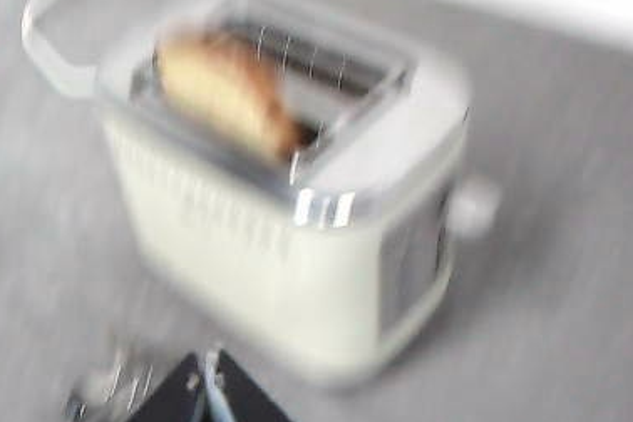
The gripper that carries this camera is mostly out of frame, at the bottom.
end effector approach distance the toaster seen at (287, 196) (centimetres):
31
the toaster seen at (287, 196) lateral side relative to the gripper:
right
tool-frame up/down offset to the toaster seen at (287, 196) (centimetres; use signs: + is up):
-7
